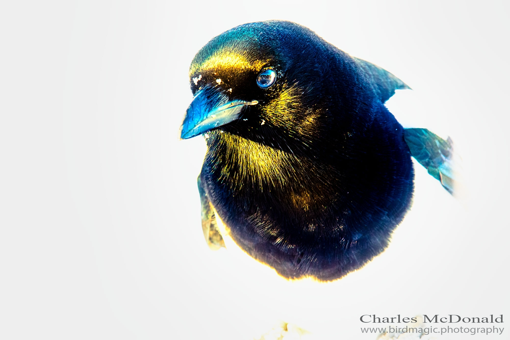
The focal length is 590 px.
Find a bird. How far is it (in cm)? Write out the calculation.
Position in the image: (302, 151)
Endpoints: (213, 38), (384, 249)
Span in pixels = sqrt((384 - 213)**2 + (249 - 38)**2) = 272 px
Real span ~ 10.5 cm
Depth = focal length * real span / span in pixels = 590 * 10.5 / 272 = 22.8 cm
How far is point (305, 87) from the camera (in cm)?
21.4
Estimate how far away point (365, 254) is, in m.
0.245
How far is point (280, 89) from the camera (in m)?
0.212
